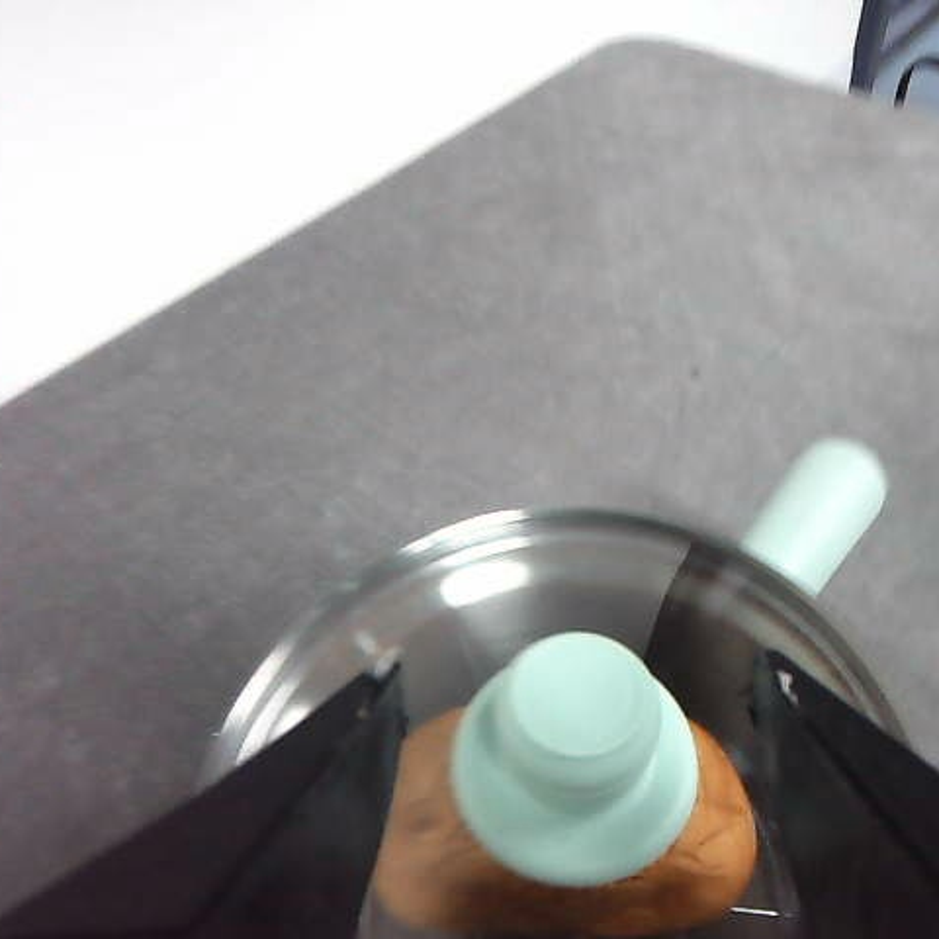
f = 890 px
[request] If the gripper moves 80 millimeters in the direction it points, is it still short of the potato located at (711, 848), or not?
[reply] no
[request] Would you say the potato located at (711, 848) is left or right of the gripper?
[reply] right
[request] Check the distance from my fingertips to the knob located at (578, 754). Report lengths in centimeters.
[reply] roughly 4.5 centimeters
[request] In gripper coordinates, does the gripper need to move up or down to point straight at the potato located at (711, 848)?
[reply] down
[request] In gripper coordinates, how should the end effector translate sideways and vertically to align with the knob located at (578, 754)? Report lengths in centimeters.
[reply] left 0.1 centimeters; down 3.5 centimeters
